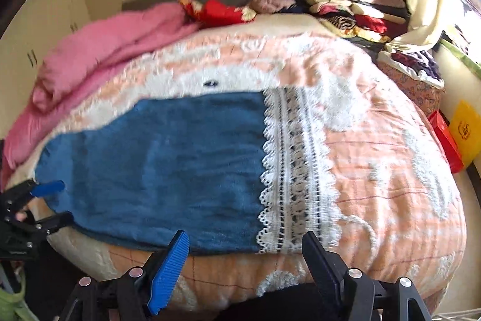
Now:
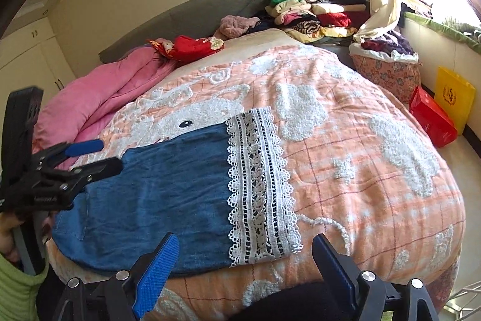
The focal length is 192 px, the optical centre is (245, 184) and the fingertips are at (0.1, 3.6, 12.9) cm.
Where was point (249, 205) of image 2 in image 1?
[286, 187]
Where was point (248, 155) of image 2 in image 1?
[288, 132]
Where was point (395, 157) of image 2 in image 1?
[423, 174]
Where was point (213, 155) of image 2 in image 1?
[245, 123]
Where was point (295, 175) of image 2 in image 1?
[333, 165]
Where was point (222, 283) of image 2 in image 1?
[238, 269]
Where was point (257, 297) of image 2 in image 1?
[272, 288]
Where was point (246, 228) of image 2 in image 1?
[281, 212]
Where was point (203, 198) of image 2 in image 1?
[231, 168]
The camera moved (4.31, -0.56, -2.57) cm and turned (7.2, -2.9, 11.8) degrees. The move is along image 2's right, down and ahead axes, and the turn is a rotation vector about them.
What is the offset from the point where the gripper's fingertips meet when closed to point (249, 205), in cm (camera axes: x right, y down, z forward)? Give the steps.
Same point in image 1: (286, 187)
Lens distortion: small
Corrected for the turn = (286, 187) rotated by (-7.2, 2.9, -11.8) degrees = (299, 202)
Shift in x = 299 - 249 = 50 px
Pixels from centre = 299 - 245 = 54 px
Depth = (focal length * move right - pixels from centre * move ahead) / shift = (192 * 4.31 - 54 * (-2.57)) / 50 = (827.52 - (-138.78)) / 50 = 966.3 / 50 = 19.3 cm
Right of the camera = (x - centre x) * depth / focal length = (249 - 245) * 19.3 / 192 = 0.4 cm
Down from the camera = (y - centre y) * depth / focal length = (205 - 184) * 19.3 / 192 = 2.1 cm
Offset = (right, down, depth) - fingertips = (0.4, 2.1, 19.3) - (0.1, 3.6, 12.9) = (0.3, -1.5, 6.4) cm
Would closing now pinch that exact spot? no
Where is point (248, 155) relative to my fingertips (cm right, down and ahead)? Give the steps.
Same point in image 1: (288, 132)
Lens distortion: small
Corrected for the turn = (288, 132) rotated by (-7.2, 2.9, -11.8) degrees = (288, 148)
Shift in x = 288 - 248 = 40 px
Pixels from centre = 288 - 245 = 43 px
Depth = (focal length * move right - pixels from centre * move ahead) / shift = (192 * 4.31 - 43 * (-2.57)) / 40 = (827.52 - (-110.51)) / 40 = 938.03 / 40 = 23.5 cm
Right of the camera = (x - centre x) * depth / focal length = (248 - 245) * 23.5 / 192 = 0.4 cm
Down from the camera = (y - centre y) * depth / focal length = (155 - 184) * 23.5 / 192 = -3.5 cm
Offset = (right, down, depth) - fingertips = (0.4, -3.5, 23.5) - (0.1, 3.6, 12.9) = (0.3, -7.1, 10.6) cm
Would closing now pinch that exact spot? no
